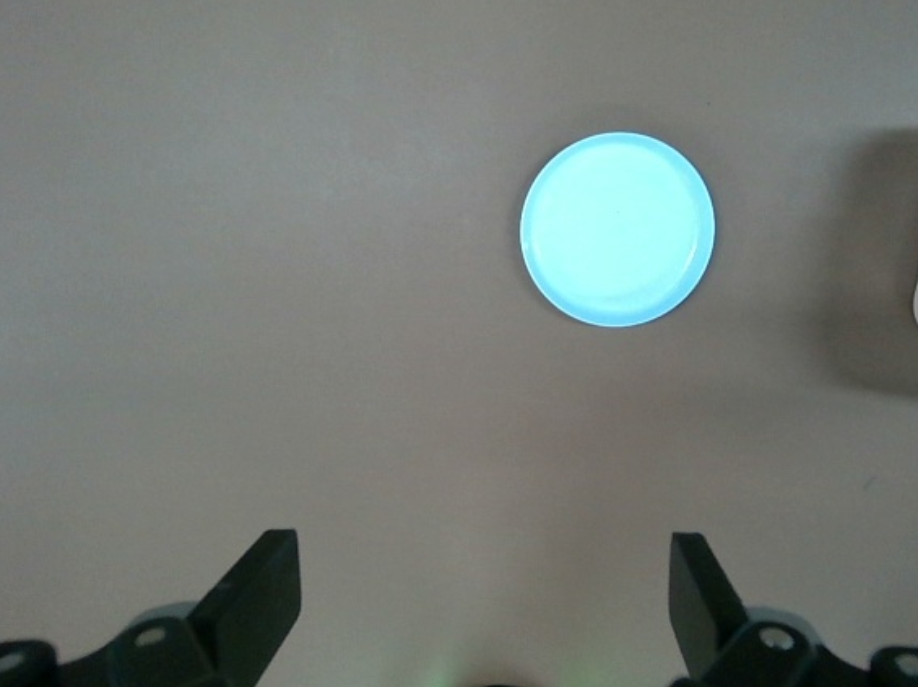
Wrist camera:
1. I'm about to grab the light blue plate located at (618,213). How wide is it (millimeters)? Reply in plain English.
The true width of the light blue plate located at (618,213) is 185 mm.
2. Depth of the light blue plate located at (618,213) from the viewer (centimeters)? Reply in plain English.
Looking through the camera, the light blue plate located at (618,213) is about 61.5 cm away.
